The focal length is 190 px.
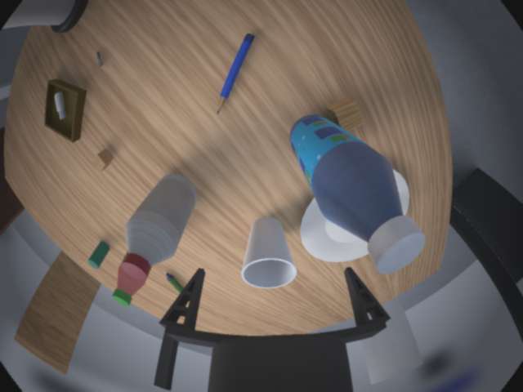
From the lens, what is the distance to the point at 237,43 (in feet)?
0.56

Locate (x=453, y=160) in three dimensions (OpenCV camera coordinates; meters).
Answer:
(1.464, -0.265, 0.927)

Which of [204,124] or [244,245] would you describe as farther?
[244,245]

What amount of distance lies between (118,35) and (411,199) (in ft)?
1.82

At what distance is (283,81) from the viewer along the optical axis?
7.79 inches

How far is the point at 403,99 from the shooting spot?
0.649ft

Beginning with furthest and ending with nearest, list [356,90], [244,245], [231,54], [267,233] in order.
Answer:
[244,245] > [267,233] > [356,90] > [231,54]

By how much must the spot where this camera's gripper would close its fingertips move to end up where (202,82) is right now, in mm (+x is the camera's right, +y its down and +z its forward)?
(-82, -193, 61)

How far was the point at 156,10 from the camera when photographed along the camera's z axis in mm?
132

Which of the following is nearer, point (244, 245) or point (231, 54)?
point (231, 54)

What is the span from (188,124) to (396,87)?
28.8 cm

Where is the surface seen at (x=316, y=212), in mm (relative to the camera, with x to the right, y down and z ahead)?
(85, 26, 288)

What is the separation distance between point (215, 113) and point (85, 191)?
317 mm

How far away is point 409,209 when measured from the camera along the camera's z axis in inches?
12.09

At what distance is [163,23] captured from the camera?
0.477 feet

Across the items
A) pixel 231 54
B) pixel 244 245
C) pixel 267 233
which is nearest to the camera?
pixel 231 54

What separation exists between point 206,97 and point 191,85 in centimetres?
2.6

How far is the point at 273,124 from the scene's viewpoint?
0.23m

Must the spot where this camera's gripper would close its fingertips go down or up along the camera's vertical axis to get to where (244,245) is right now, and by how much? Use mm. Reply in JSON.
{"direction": "down", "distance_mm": 33}

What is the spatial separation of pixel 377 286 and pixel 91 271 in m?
0.94

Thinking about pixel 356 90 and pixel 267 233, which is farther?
pixel 267 233

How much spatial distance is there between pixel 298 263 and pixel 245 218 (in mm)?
160

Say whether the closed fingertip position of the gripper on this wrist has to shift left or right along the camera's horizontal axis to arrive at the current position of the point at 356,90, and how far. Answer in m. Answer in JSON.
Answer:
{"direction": "right", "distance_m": 0.109}

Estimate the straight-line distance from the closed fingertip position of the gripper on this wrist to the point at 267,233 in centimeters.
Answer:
13.3

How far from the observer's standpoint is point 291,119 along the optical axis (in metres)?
0.22

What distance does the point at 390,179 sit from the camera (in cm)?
9.6

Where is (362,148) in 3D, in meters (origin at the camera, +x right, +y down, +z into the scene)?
(0.065, -0.031, 0.110)
